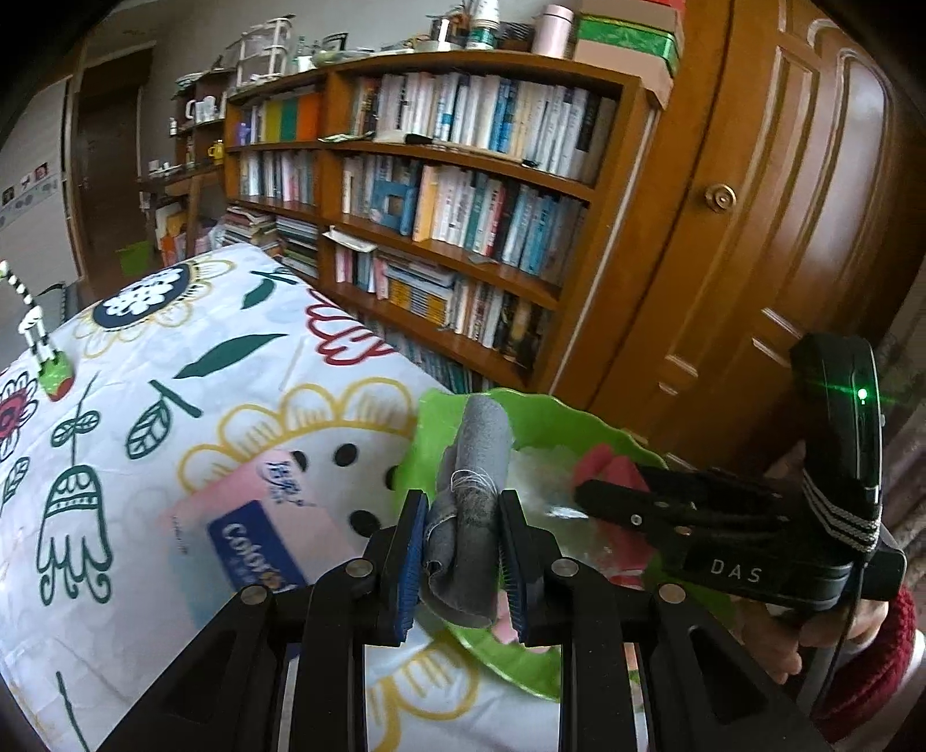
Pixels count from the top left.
Which object lies further away from the lens, the floral bedspread @ (174, 359) or the grey cloth roll @ (472, 509)? Answer in JSON.

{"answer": "floral bedspread"}

What's the actual width across the grey cloth roll @ (472, 509)? Use centimeters. Answer in JSON.

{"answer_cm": 2.3}

Give the 3D distance separating the floral bedspread @ (174, 359) and the grey cloth roll @ (472, 509). Use centimeters. Answer in JSON.

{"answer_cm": 31.4}

